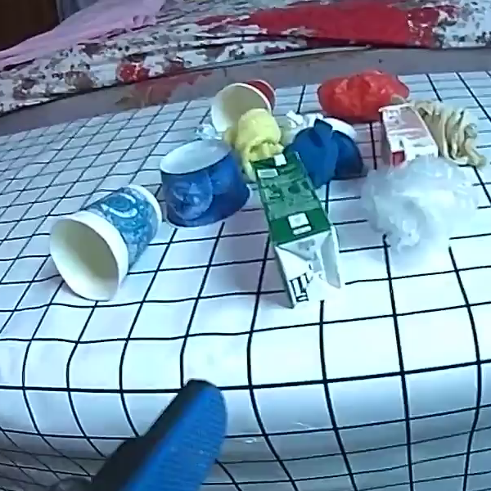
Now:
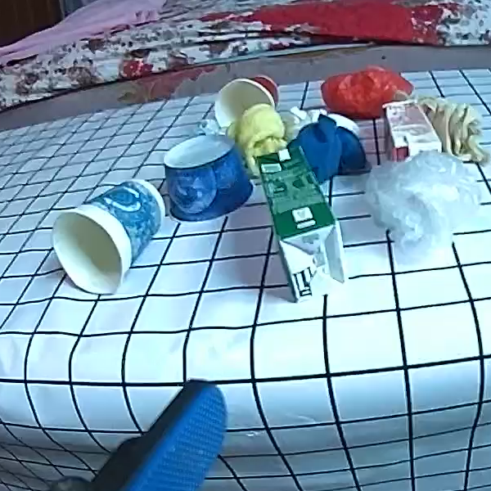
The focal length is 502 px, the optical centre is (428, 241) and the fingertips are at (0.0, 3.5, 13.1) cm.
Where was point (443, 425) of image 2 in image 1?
[440, 429]
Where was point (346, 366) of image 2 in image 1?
[343, 372]
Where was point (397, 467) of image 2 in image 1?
[395, 472]
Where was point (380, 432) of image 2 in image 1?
[378, 437]
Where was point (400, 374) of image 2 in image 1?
[397, 379]
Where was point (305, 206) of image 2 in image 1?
[301, 212]
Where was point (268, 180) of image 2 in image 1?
[265, 185]
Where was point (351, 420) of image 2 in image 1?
[349, 425]
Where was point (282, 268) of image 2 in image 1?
[278, 274]
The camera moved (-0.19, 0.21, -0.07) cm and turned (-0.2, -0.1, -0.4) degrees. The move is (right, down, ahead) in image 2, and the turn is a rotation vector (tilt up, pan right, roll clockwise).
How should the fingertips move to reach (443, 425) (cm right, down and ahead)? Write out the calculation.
In image 1: (440, 429)
Lens distortion: small
With the camera's turn undone = (440, 429) rotated by (0.2, 0.1, 0.4) degrees = (440, 427)
Shift in x = 440 - 443 = -3 px, too small to triangulate
Depth by eye ≈ 32.3 cm
Right of the camera ≈ 1.0 cm
Down from the camera ≈ 12.4 cm
From the fingertips = (right, down, depth) - fingertips = (1.0, 12.4, 32.3) - (0.0, 3.5, 13.1) = (1.0, 8.9, 19.2) cm
Would the fingertips close on that exact spot? no
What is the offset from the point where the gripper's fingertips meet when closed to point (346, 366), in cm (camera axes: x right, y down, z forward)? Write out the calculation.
In image 1: (343, 372)
Lens distortion: small
With the camera's turn undone = (343, 372) rotated by (0.2, 0.1, 0.4) degrees = (343, 369)
Shift in x = 343 - 346 = -3 px, too small to triangulate
Depth by eye ≈ 28.5 cm
Right of the camera ≈ -4.8 cm
Down from the camera ≈ 7.3 cm
From the fingertips = (right, down, depth) - fingertips = (-4.8, 7.3, 28.5) - (0.0, 3.5, 13.1) = (-4.8, 3.8, 15.4) cm
Would the fingertips close on that exact spot? no
